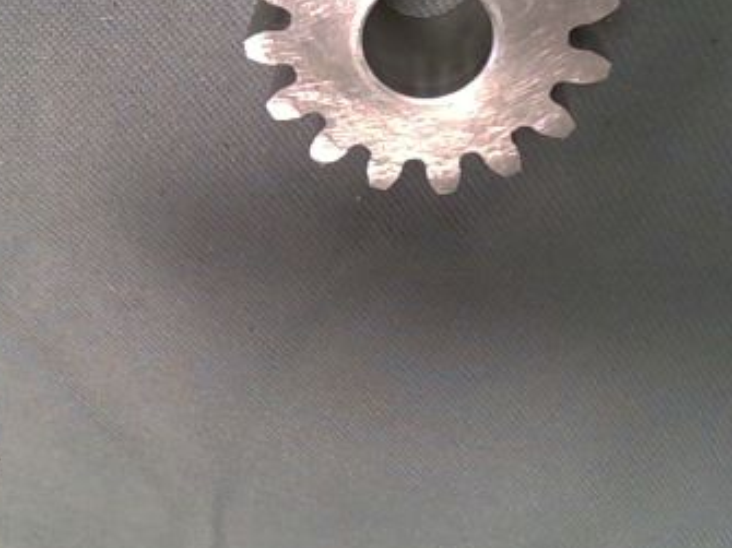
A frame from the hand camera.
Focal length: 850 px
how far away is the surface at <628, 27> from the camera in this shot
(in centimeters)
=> 11.9 centimeters.
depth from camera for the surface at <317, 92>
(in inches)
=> 3.9 inches.
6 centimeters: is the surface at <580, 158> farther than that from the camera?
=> Yes.
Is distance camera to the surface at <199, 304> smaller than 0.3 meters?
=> Yes.
